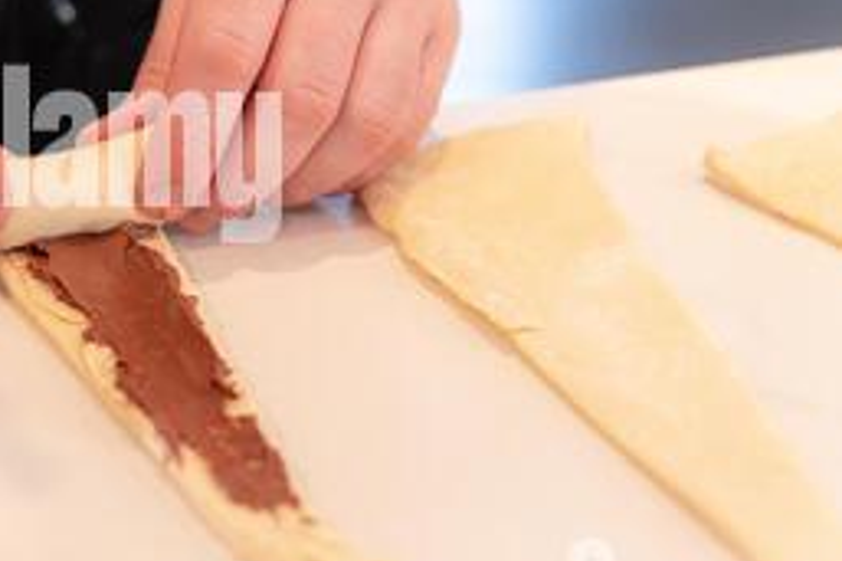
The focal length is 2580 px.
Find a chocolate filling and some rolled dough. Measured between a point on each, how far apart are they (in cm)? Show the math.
Chocolate filling: at (165, 355), depth ≈ 59.8 cm
Rolled dough: at (230, 519), depth ≈ 55.3 cm
Difference in the image plane ≈ 3.5 cm
Depth difference = 59.8 - 55.3 = 4.5 cm
Straight-line distance = √(difference in the image plane² + depth difference²) = √(3.5² + 4.5²) = 5.7 cm
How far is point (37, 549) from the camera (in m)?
0.557
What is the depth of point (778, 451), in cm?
56.7
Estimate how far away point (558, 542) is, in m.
0.554
